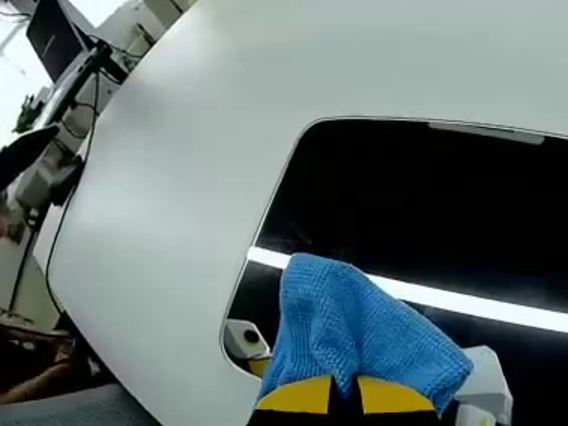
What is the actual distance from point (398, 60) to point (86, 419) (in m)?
0.353

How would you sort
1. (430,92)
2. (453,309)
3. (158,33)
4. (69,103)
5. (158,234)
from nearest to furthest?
(453,309) → (430,92) → (158,234) → (69,103) → (158,33)

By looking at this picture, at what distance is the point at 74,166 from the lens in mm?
483

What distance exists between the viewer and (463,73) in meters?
0.174

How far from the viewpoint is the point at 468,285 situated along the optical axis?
115mm

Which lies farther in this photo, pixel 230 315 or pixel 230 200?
pixel 230 200

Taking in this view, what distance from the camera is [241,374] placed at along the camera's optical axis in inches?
6.11

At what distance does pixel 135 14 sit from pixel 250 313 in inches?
193.51

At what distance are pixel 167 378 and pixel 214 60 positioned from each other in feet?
1.191

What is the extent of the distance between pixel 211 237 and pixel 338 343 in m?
0.132

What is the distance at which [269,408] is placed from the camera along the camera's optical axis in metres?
0.079

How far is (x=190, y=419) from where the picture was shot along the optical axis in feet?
0.518

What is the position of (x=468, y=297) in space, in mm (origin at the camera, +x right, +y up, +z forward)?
(77, -35, 113)

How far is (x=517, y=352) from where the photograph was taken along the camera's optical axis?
0.091 metres

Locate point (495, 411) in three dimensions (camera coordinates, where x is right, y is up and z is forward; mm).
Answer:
(80, -77, 84)

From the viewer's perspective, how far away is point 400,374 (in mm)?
93

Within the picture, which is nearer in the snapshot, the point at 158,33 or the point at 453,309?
the point at 453,309

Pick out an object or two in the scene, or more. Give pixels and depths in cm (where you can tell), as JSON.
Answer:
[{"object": "round white table", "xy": [429, 36], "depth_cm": 20.7}, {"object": "dark rectangular mirror", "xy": [490, 225]}, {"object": "blue cleaning cloth", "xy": [346, 330], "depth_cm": 10.9}]
